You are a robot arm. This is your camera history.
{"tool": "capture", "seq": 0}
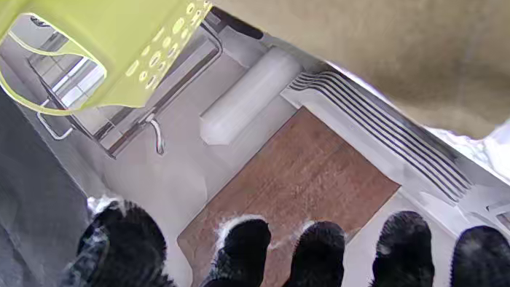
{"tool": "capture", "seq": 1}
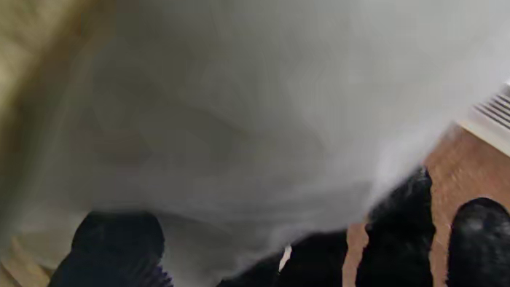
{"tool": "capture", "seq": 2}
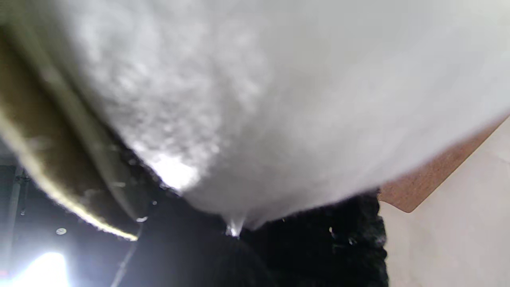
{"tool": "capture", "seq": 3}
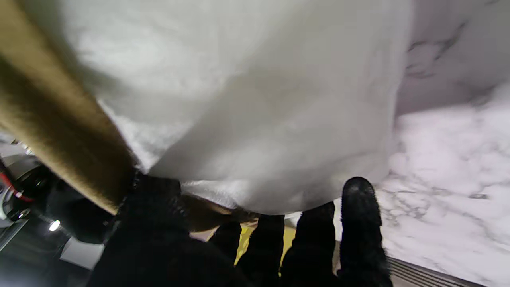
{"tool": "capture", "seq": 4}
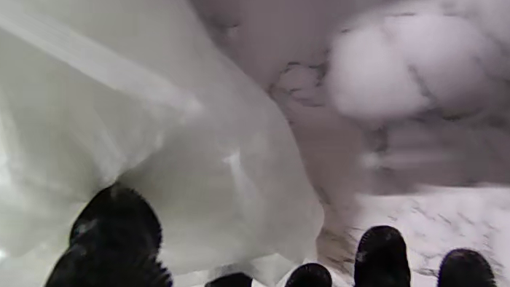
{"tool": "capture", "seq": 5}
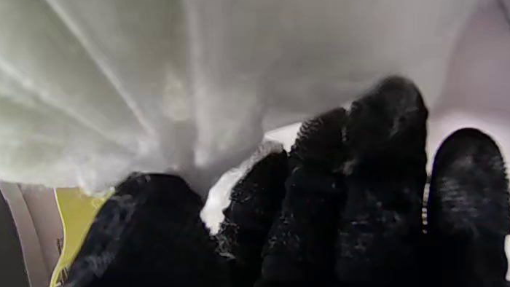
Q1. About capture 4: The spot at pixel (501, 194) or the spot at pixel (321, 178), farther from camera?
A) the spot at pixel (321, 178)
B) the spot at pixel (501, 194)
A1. A)

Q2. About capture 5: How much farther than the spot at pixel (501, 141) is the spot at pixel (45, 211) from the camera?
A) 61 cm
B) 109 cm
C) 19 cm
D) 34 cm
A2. A)

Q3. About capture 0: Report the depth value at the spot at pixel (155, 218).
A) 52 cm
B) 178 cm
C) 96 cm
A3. A)

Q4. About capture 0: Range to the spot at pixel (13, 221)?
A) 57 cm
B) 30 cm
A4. A)

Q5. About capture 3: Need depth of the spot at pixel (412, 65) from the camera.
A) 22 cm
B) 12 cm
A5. B)

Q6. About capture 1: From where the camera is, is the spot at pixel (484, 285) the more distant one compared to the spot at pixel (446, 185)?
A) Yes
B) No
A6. B)

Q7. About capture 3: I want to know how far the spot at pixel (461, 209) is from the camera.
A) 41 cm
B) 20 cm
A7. B)

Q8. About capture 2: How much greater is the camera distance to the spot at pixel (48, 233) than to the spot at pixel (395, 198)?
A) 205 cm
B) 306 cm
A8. A)

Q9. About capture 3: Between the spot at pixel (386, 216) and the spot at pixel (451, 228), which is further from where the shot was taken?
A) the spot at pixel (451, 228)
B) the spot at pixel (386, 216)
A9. B)

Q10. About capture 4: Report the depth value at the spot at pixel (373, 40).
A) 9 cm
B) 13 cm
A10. B)

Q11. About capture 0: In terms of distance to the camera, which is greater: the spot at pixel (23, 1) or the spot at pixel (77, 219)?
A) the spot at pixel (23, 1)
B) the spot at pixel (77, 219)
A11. B)

